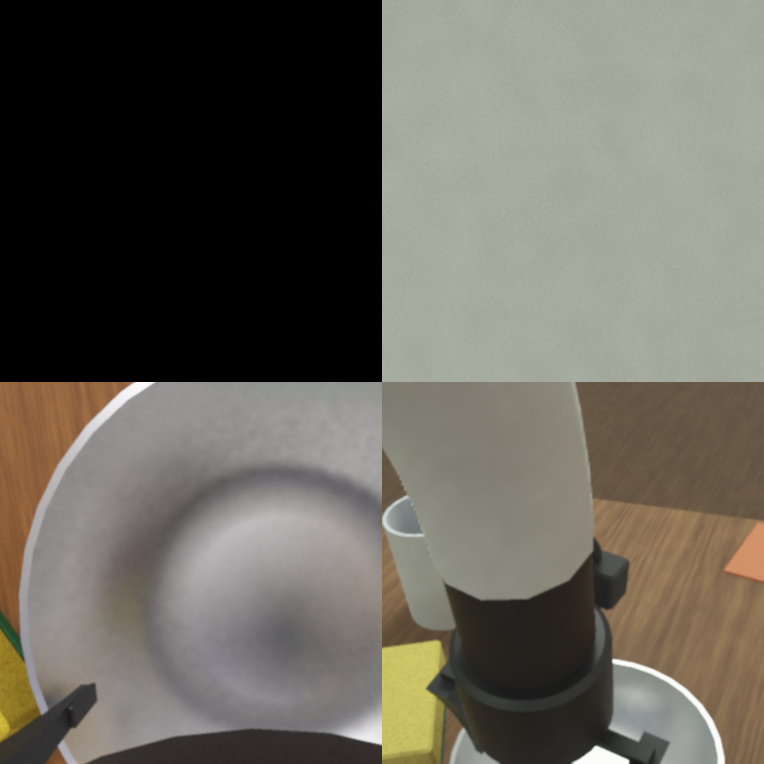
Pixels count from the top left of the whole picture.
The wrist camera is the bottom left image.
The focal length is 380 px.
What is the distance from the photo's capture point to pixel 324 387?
0.120m

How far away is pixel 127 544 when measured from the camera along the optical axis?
151 mm

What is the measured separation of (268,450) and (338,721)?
0.356 feet

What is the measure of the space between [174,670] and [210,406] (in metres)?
0.101

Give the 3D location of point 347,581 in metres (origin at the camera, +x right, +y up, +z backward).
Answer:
(0.060, -0.003, -0.139)

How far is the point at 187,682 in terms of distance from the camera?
0.156 m

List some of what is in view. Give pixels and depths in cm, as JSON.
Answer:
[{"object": "bowl", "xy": [299, 556], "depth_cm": 14.4}]

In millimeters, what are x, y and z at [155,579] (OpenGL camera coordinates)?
(-14, -3, -156)

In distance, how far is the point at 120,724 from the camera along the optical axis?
0.482 ft

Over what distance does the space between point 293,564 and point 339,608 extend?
0.025 meters

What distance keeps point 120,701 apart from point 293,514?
0.099 m

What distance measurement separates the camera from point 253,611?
5.86 inches

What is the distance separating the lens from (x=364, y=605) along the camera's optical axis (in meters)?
0.138

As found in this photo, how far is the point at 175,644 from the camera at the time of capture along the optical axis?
158mm

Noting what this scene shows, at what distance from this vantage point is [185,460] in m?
0.142
